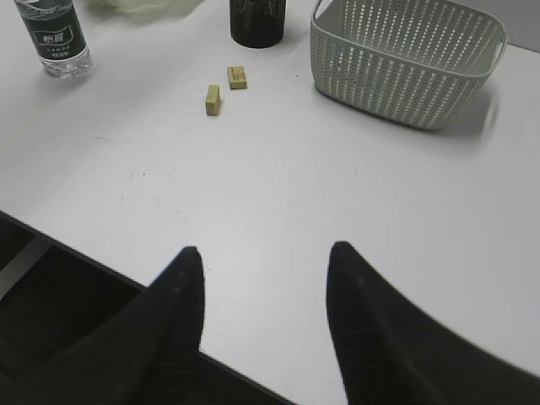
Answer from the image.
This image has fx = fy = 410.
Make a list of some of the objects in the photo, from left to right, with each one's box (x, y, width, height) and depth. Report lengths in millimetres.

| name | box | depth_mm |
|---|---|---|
| clear bottle | [15, 0, 77, 78] | 471 |
| small yellow block | [206, 85, 14, 31] | 479 |
| small yellow block | [228, 66, 19, 23] | 520 |
| black cylindrical container | [230, 0, 56, 48] | 558 |
| gray plastic basket | [311, 0, 197, 130] | 420 |

